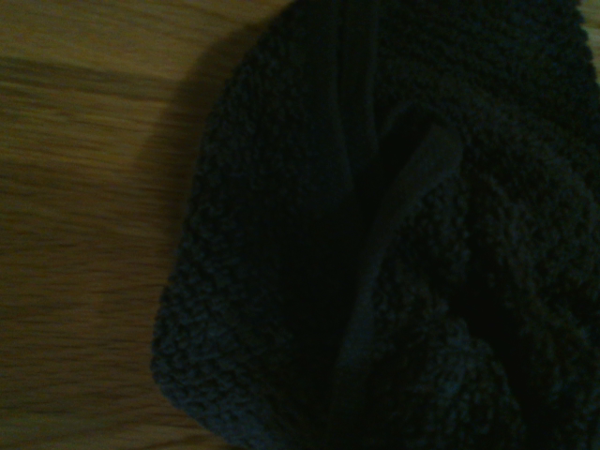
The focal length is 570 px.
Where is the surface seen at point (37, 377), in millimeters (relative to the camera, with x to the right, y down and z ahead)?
(-76, 46, 166)

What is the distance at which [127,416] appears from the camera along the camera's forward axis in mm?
169

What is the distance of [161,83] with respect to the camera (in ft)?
0.549

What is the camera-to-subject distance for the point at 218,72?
17.0cm

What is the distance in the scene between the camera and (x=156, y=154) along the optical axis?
0.550 ft

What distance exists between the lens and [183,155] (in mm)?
169

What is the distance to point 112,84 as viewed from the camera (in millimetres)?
166

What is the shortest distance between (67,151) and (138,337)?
0.190 feet

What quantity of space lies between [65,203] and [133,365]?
0.168 feet

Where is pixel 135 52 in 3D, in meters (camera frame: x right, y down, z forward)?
(-0.048, -0.049, 0.167)

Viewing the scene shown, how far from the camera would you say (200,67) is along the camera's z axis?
168mm

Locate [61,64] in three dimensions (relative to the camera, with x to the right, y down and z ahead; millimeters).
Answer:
(-69, -45, 165)

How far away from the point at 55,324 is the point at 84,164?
0.047 m

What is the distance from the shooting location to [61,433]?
16.7 centimetres

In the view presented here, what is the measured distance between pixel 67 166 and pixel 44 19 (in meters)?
0.042

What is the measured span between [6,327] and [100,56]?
3.25 inches

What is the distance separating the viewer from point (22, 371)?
165 millimetres

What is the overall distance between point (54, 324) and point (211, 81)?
0.084 m
